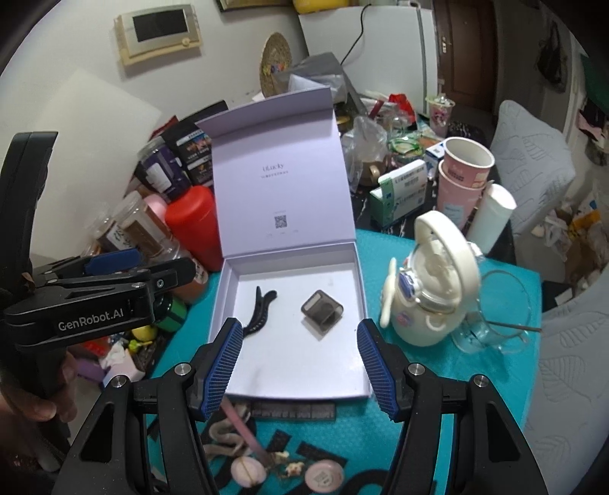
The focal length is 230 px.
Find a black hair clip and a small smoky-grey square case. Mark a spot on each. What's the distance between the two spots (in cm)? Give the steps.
Black hair clip: at (261, 310), depth ≈ 35.9 cm
Small smoky-grey square case: at (322, 309), depth ≈ 31.6 cm
Difference across the image ≈ 9.3 cm
Depth difference = 35.9 − 31.6 = 4.3 cm
Straight-line distance = √(difference across the image² + depth difference²) = √(9.3² + 4.3²) = 10.2 cm
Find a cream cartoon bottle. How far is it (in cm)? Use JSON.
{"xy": [430, 293], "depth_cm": 19.1}
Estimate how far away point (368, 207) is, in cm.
46.7
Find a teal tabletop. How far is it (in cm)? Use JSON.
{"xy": [385, 430], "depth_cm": 23.3}
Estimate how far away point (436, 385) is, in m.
0.06
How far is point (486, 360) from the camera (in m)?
0.24
